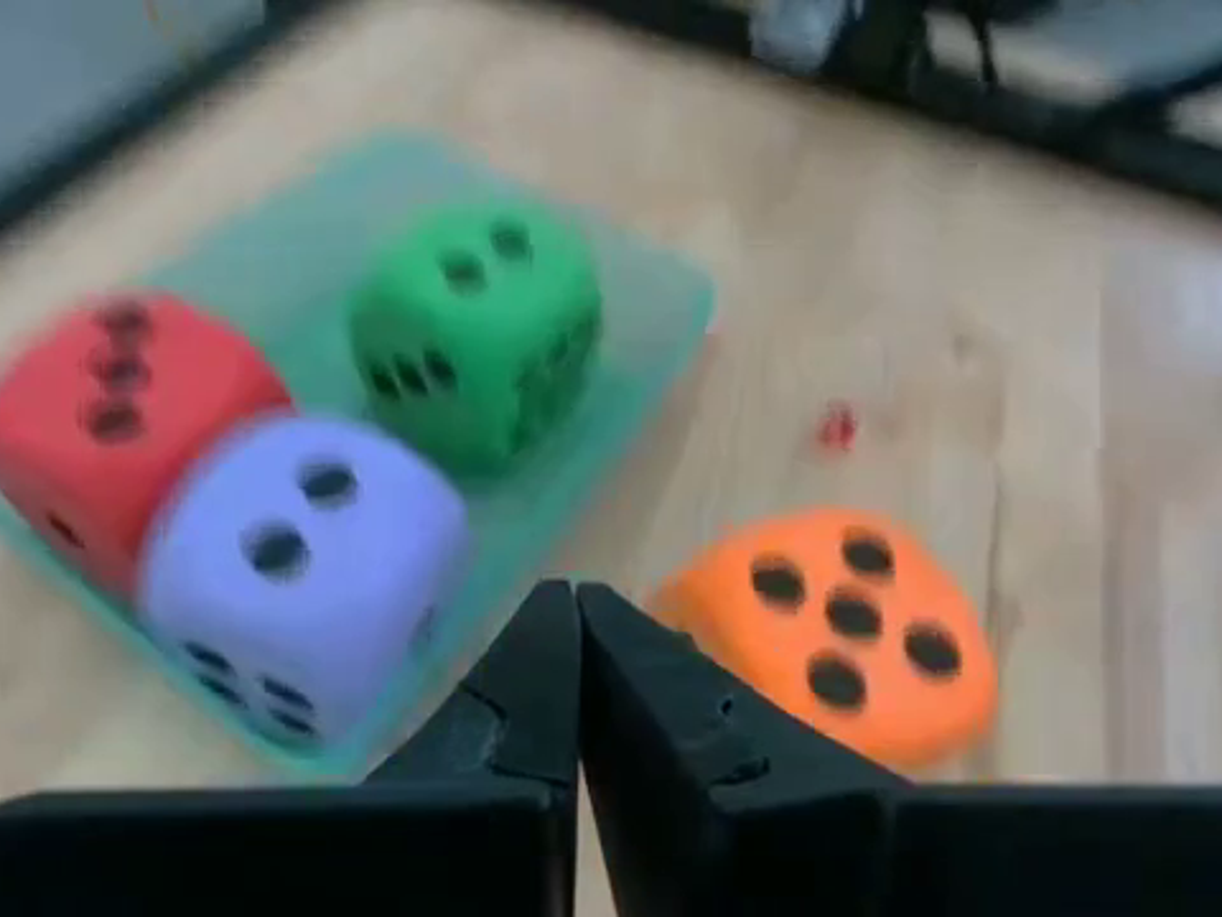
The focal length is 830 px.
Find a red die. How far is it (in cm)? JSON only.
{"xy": [141, 378], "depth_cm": 26.5}
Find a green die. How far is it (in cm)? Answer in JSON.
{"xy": [479, 294], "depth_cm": 30.3}
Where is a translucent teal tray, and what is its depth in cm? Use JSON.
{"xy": [271, 268], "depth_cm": 37.8}
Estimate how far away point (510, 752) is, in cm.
6.3
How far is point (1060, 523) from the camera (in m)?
0.368
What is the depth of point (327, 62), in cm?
54.2
